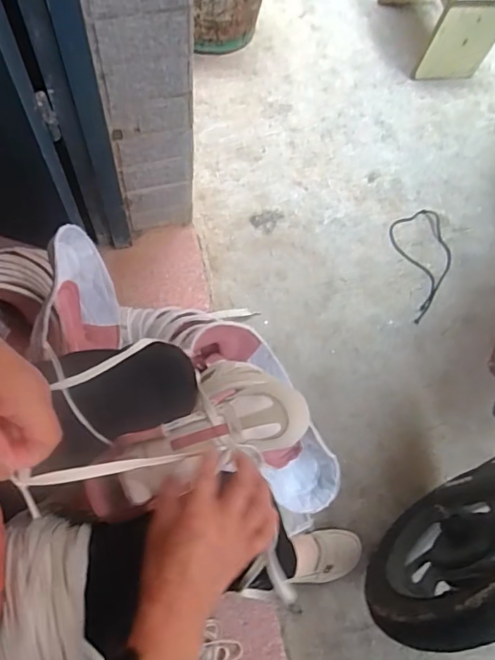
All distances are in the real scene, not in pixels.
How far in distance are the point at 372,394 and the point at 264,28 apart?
103.6cm

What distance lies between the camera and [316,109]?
4.317 ft

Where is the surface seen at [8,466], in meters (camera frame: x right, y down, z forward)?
(-0.140, 0.080, 0.273)

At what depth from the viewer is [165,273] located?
100.5cm

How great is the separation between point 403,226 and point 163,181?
2.061 feet

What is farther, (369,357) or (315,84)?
(315,84)

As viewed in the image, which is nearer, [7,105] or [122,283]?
[7,105]

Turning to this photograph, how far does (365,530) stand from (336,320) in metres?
0.43

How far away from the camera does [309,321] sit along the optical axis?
3.495ft

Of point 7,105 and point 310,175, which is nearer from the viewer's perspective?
point 7,105

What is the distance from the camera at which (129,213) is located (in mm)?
984

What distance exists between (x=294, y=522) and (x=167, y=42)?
0.68 metres

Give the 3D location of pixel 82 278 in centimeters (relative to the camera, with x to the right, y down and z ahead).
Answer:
(-21.9, -6.7, 65.0)

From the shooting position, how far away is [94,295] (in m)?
0.67

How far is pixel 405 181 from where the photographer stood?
131.2cm

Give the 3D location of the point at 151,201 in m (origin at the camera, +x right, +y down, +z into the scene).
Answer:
(-0.191, -0.249, 0.988)

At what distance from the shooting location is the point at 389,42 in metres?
1.54

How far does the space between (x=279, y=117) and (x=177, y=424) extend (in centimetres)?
103.7

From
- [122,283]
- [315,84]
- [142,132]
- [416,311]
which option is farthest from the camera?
[315,84]

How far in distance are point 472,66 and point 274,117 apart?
2.217 feet

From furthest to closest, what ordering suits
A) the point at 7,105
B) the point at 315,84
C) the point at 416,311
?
the point at 315,84
the point at 416,311
the point at 7,105

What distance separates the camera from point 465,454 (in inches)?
41.25

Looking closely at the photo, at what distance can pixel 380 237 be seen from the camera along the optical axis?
122.0 cm
